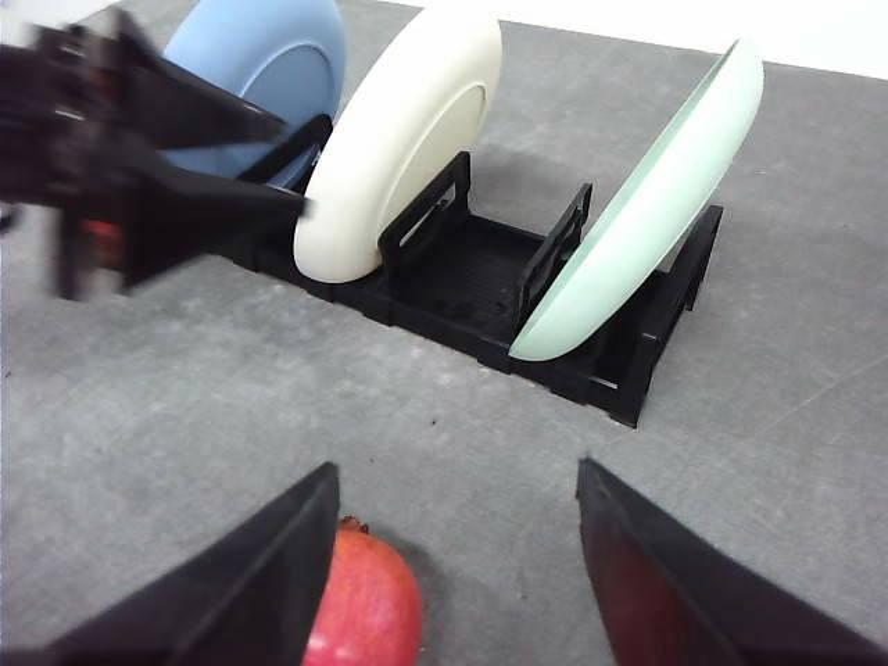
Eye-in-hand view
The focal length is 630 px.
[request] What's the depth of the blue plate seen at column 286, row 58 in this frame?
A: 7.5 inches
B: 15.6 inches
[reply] B: 15.6 inches
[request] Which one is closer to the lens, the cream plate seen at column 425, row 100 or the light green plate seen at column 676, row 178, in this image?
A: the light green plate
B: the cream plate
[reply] A: the light green plate
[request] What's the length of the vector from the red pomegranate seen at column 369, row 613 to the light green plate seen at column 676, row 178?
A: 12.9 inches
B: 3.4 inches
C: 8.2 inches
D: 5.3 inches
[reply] C: 8.2 inches
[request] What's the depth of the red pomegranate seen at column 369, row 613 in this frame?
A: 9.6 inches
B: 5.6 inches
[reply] A: 9.6 inches
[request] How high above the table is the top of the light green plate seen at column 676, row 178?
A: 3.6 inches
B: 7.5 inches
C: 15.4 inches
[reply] B: 7.5 inches
